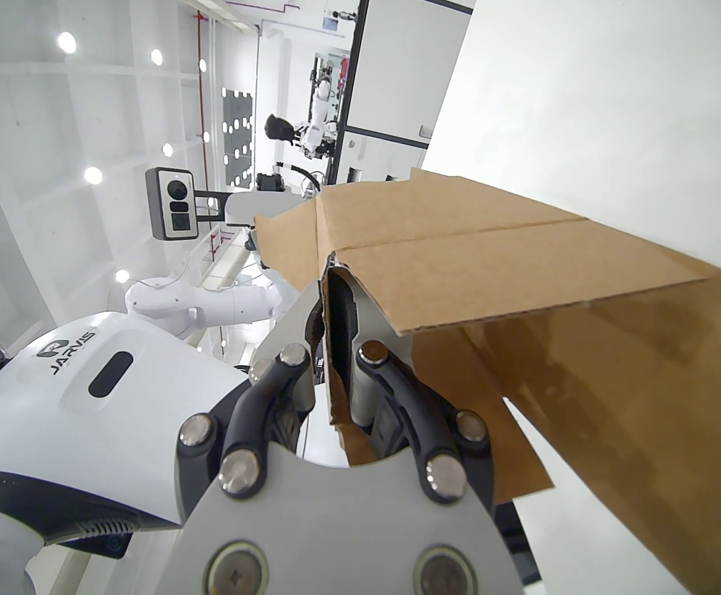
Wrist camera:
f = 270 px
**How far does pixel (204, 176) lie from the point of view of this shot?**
6.98 meters.

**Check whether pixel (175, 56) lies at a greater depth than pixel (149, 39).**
Yes.

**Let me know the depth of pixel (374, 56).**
0.72 meters.

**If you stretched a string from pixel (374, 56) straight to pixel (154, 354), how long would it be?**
0.91 meters.

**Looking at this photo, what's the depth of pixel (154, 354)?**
0.37 meters.

